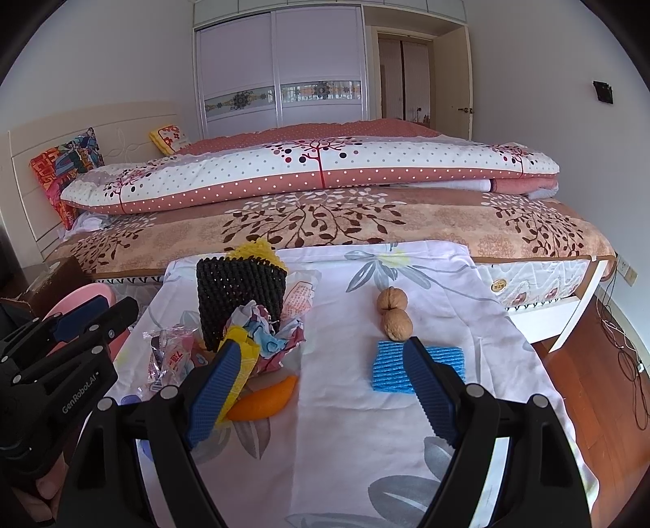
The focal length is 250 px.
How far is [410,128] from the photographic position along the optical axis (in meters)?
1.241

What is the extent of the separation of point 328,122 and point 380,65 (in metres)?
1.481

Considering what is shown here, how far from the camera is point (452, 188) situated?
1.935ft

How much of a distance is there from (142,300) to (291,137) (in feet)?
3.769

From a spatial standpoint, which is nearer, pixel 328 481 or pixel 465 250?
pixel 328 481

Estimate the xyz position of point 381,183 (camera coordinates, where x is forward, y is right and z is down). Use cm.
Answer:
(58.6, 14.6, -23.1)

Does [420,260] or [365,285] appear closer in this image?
[365,285]

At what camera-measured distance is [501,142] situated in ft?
5.222

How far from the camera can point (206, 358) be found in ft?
0.727

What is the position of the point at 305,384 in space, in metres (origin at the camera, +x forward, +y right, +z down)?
(0.216, -0.016, 0.100)

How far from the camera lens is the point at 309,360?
240 millimetres

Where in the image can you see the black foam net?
(240, 301)

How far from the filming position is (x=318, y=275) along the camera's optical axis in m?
0.344

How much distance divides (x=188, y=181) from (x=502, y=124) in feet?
7.957

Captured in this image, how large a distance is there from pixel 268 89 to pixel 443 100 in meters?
2.085

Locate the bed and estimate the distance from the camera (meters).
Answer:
[366, 228], 0.440 meters

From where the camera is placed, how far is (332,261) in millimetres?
363

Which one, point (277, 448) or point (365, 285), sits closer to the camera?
point (277, 448)

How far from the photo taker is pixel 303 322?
28.2 cm
